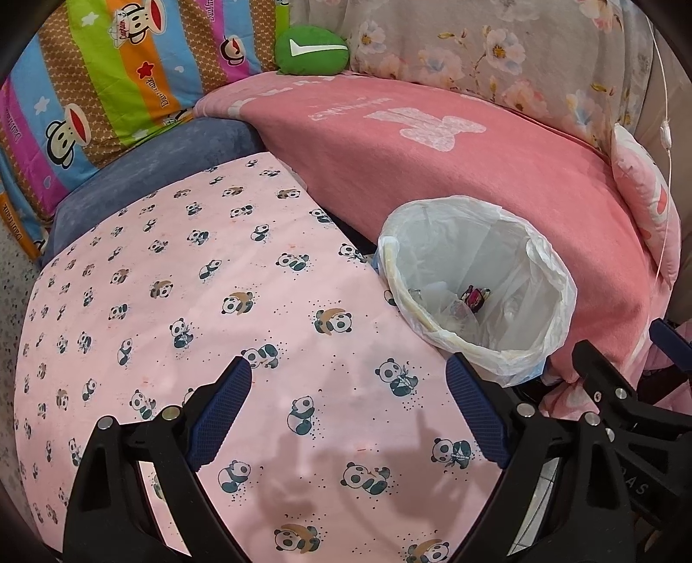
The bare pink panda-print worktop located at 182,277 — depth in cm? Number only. 28.3
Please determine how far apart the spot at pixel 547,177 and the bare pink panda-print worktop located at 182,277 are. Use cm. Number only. 64.4
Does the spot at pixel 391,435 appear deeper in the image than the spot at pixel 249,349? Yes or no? no
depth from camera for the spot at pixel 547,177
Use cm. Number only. 39.0
